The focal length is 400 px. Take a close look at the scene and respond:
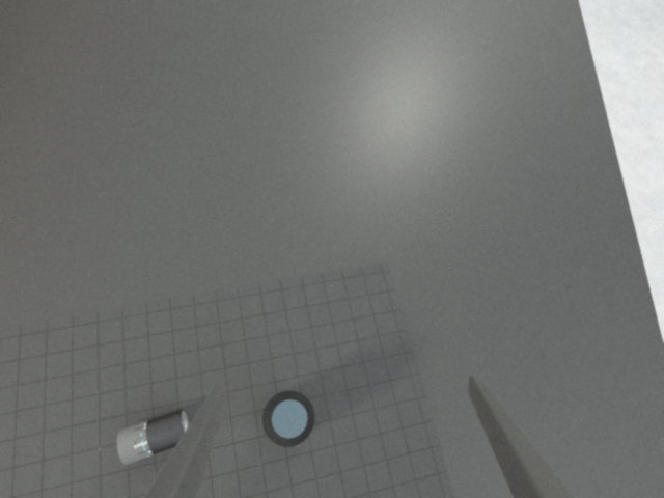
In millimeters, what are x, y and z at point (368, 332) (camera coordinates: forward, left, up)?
(488, -45, -102)

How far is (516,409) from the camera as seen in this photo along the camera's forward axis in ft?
1.564

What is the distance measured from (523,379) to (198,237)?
0.439 meters

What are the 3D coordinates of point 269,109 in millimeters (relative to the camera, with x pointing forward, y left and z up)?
(596, 93, 207)

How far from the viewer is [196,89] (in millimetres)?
593

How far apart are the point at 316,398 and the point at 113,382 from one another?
0.221m

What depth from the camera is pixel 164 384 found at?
0.439m

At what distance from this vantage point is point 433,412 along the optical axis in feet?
1.522

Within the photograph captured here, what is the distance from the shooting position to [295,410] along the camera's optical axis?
0.344 m

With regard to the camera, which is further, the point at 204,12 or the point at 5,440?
the point at 204,12

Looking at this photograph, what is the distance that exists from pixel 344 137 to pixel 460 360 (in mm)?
347

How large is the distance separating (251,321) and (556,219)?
1.494 feet

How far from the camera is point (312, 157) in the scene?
57.4 centimetres

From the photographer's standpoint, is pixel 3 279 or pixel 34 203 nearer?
pixel 3 279

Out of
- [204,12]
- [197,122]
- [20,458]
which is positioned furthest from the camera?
[204,12]

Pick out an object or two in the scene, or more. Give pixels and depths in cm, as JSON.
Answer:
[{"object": "bottle", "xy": [288, 418], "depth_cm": 34.1}, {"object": "battery", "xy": [151, 437], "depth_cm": 39.0}]

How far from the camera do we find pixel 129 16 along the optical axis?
629mm

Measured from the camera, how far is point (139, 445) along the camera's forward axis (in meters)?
0.387
